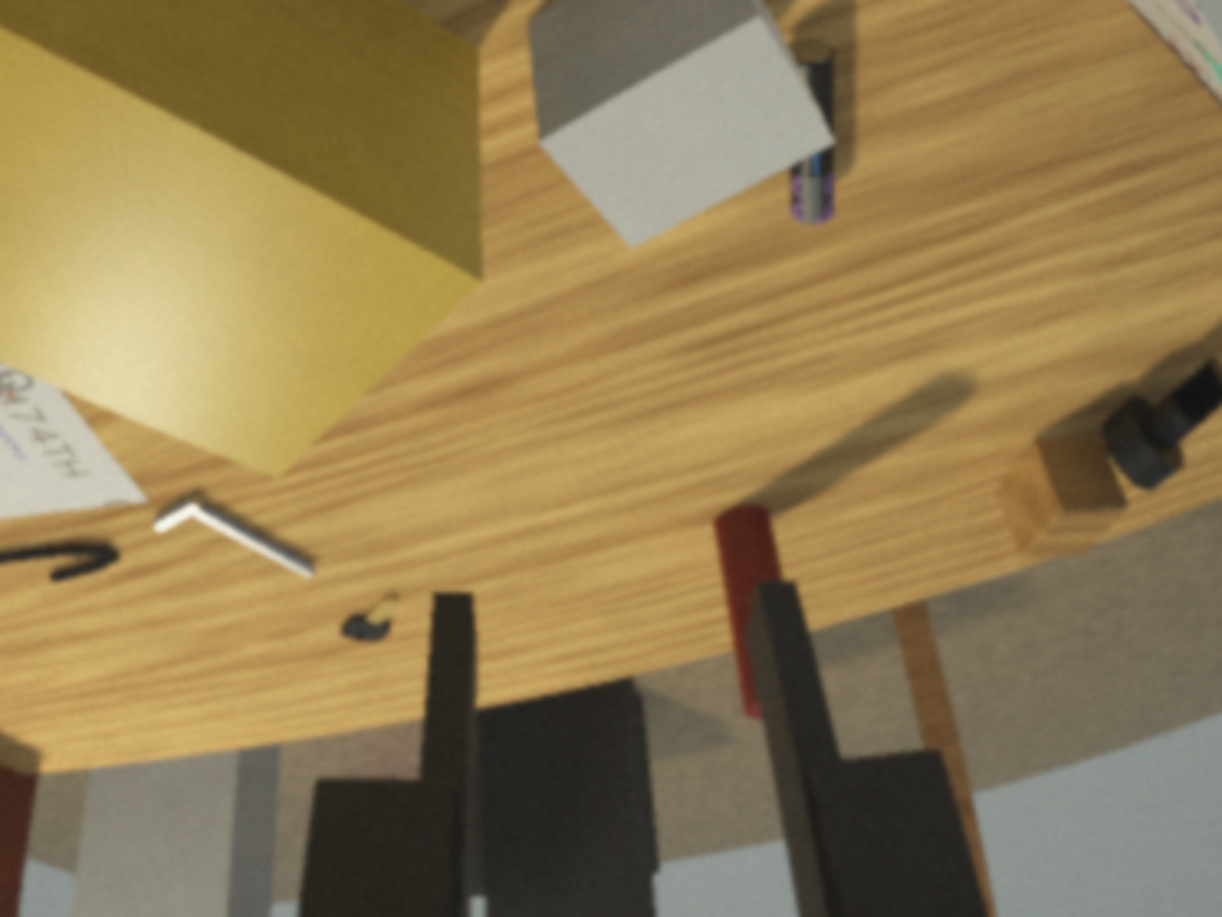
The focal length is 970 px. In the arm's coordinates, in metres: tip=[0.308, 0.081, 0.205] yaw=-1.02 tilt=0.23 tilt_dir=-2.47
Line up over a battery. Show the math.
Battery: pixel (816, 172)
Where the gripper would land: (558, 116)
Gap right in the image ≈ 0.056 m
Gap up in the image ≈ -0.008 m
Image right, in the arm's axes = (cos(yaw), sin(yaw)) = (cos(-1.02), sin(-1.02)) = (0.523, -0.852)
Image up, in the arm's axes = (-sin(yaw), cos(yaw)) = (0.852, 0.523)
Move = gap right * image right + gap up * image up = 0.056 * (0.523, -0.852) + (-0.008) * (0.852, 0.523) = (0.022, -0.052) m
Goal = tip + move = (0.308, 0.081) + (0.022, -0.052) = (0.330, 0.029) m
Distance to move = sqrt(0.022^2 + (-0.052)^2) = 0.056 m
Lined up already (within 0.02 m)? 0.056 >= 0.02, so no
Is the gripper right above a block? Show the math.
Block: pixel (668, 87)
Where the gripper would land: (558, 116)
Gap right in the image ≈ 0.015 m
Gap up in the image ≈ 0.034 m
Image right, in the arm's axes = (cos(yaw), sin(yaw)) = (cos(-1.02), sin(-1.02)) = (0.523, -0.852)
Image up, in the arm's axes = (-sin(yaw), cos(yaw)) = (0.852, 0.523)
Move = gap right * image right + gap up * image up = 0.015 * (0.523, -0.852) + 0.034 * (0.852, 0.523) = (0.037, 0.005) m
Goal = tip + move = (0.308, 0.081) + (0.037, 0.005) = (0.345, 0.086) m
Distance to move = sqrt(0.037^2 + 0.005^2) = 0.037 m
Lined up (within 0.02 m)? 0.037 >= 0.02, so no
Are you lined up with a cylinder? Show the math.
Cylinder: pixel (740, 570)
Where the gripper would land: (558, 116)
Gap right in the image ≈ 0.058 m
Gap up in the image ≈ -0.158 m
Image right, in the arm's axes = (cos(yaw), sin(yaw)) = (cos(-1.02), sin(-1.02)) = (0.523, -0.852)
Image up, in the arm's axes = (-sin(yaw), cos(yaw)) = (0.852, 0.523)
Move = gap right * image right + gap up * image up = 0.058 * (0.523, -0.852) + (-0.158) * (0.852, 0.523) = (-0.104, -0.132) m
Goal = tip + move = (0.308, 0.081) + (-0.104, -0.132) = (0.204, -0.051) m
Distance to move = sqrt((-0.104)^2 + (-0.132)^2) = 0.168 m
Lined up (within 0.02 m)? 0.168 >= 0.02, so no
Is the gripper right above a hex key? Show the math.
Hex key: pixel (234, 530)
Where the gripper would land: (558, 116)
Gap right in the image ≈ -0.109 m
Gap up in the image ≈ -0.151 m
Image right, in the arm's axes = (cos(yaw), sin(yaw)) = (cos(-1.02), sin(-1.02)) = (0.523, -0.852)
Image up, in the arm's axes = (-sin(yaw), cos(yaw)) = (0.852, 0.523)
Move = gap right * image right + gap up * image up = -0.109 * (0.523, -0.852) + (-0.151) * (0.852, 0.523) = (-0.186, 0.014) m
Goal = tip + move = (0.308, 0.081) + (-0.186, 0.014) = (0.122, 0.095) m
Distance to move = sqrt((-0.186)^2 + 0.014^2) = 0.187 m
Lined up (within 0.02 m)? 0.187 >= 0.02, so no
